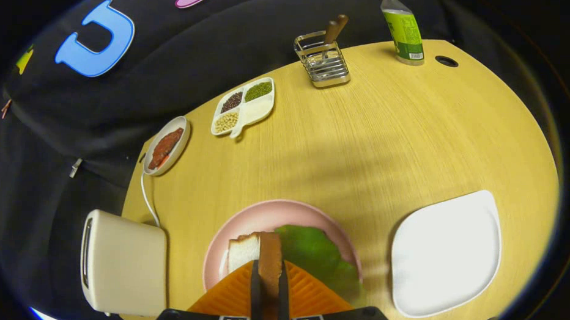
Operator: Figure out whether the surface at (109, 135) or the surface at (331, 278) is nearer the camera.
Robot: The surface at (331, 278).
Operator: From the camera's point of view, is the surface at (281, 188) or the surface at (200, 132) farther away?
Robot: The surface at (200, 132).
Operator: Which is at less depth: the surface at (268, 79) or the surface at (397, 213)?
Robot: The surface at (397, 213).
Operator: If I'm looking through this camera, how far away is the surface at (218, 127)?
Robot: 0.424 meters.
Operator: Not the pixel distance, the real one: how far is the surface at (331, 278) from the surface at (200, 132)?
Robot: 0.474 meters.
